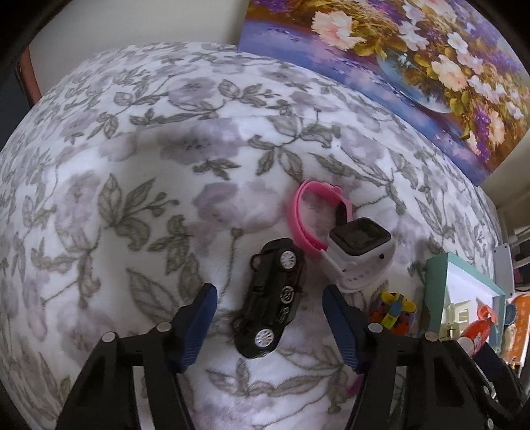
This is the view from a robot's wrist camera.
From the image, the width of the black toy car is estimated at 3 cm.
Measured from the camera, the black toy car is 11 cm away.
